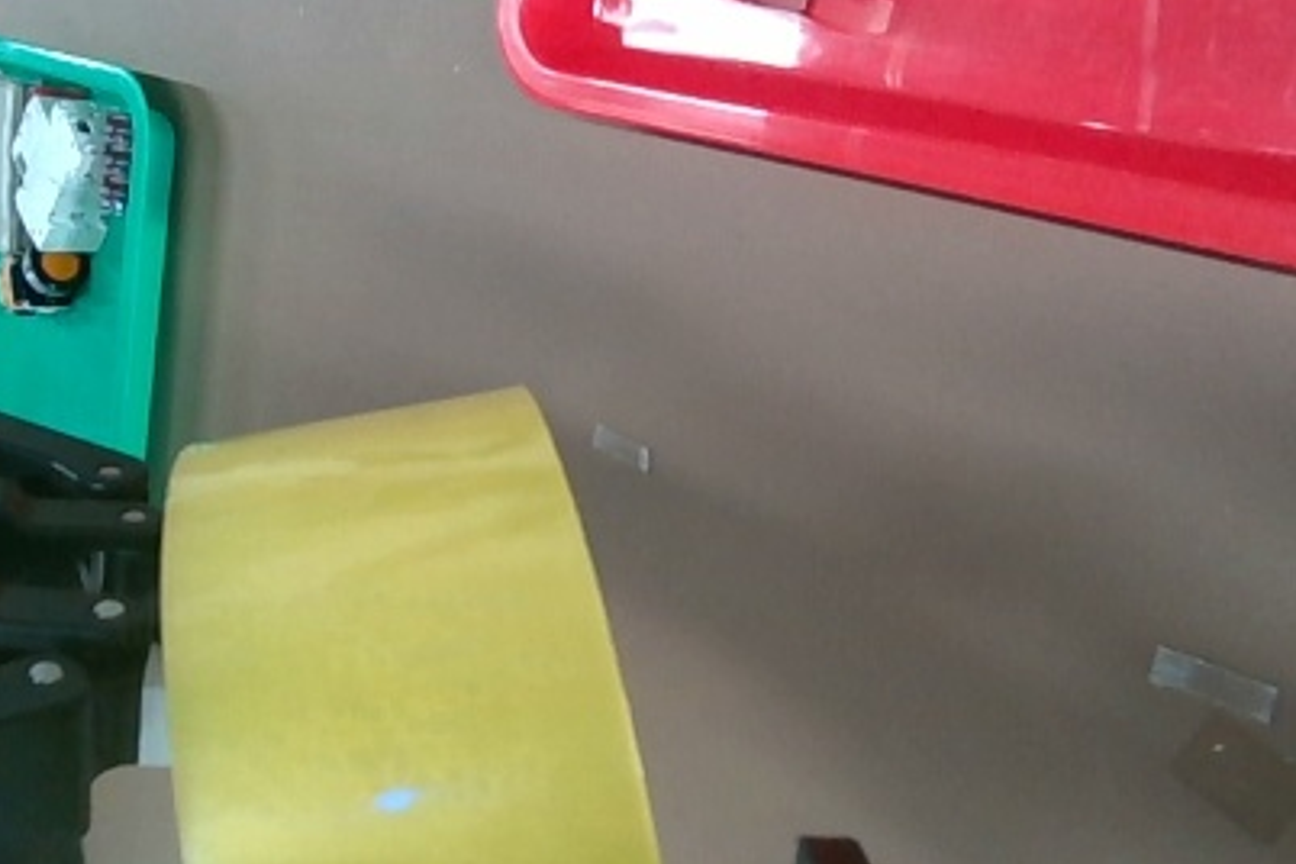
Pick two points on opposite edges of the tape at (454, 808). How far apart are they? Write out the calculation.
Actual size ≈ 6.3 cm
Endpoints: (186, 856), (640, 775)
Size in pixels = √((640 - 186)² + (856 - 775)²) = 461 px
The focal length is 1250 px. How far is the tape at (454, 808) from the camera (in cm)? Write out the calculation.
Depth = focal length × actual size / size in pixels = 1250 × 6.3 / 461 = 17.1 cm
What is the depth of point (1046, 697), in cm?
36.7
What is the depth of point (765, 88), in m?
0.41
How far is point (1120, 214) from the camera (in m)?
0.32
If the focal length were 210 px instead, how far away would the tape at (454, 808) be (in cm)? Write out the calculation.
Depth = focal length × actual size / size in pixels = 210 × 6.3 / 461 = 2.9 cm
